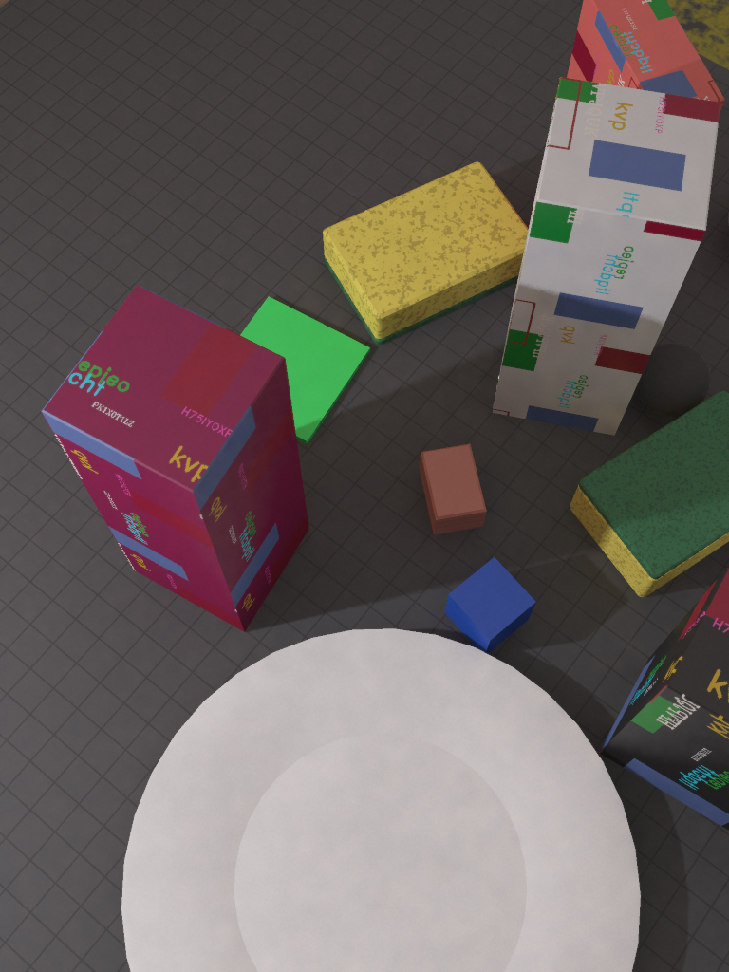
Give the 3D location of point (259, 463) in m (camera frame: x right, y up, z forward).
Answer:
(-0.047, 0.010, 0.506)

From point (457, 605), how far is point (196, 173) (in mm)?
349

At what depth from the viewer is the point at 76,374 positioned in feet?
1.53

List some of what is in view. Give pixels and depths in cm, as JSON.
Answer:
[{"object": "sponge", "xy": [426, 252], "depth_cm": 68.5}, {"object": "block", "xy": [489, 606], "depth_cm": 59.7}]

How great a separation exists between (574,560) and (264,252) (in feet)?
0.91

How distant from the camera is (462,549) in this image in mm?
644

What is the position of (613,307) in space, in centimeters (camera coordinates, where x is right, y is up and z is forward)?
(12.1, 8.7, 55.3)

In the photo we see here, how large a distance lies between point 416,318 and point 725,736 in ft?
1.06

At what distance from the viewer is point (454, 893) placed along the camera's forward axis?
0.57 m

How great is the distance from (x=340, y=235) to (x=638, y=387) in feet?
0.66

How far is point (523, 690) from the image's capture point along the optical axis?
59.7 centimetres

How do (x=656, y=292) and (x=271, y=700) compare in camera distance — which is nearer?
(x=656, y=292)

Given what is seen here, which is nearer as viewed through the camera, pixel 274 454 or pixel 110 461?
pixel 110 461

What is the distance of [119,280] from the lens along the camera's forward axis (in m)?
0.72

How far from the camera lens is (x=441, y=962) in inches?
21.83

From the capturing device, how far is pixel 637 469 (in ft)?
2.04

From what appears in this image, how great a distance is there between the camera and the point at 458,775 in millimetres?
590

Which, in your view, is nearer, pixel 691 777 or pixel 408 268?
pixel 691 777
